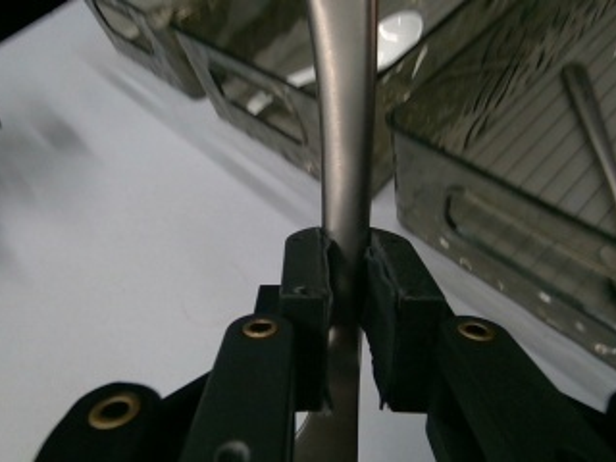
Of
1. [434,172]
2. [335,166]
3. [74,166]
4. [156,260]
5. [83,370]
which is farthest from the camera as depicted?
[74,166]

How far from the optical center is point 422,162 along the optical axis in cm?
17.1

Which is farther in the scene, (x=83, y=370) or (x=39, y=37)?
(x=39, y=37)

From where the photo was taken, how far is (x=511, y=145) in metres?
0.243

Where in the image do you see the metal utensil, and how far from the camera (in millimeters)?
(599, 156), 225 millimeters

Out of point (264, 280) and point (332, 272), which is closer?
point (332, 272)

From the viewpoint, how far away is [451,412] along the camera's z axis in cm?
6.5

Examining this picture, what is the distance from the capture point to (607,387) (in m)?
0.170

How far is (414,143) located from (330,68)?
9.3 cm

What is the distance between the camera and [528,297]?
0.598 feet

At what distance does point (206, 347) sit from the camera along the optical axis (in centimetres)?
21.8

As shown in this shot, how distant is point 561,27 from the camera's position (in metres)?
0.256

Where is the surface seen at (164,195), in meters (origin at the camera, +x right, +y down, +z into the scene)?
(-0.098, -0.024, 0.285)

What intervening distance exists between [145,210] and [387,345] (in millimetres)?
244

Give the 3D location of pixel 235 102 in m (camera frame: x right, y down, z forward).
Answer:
(-0.047, -0.083, 0.270)

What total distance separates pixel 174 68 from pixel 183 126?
0.043 m

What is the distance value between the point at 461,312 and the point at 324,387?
0.143 m

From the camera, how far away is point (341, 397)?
0.289 ft
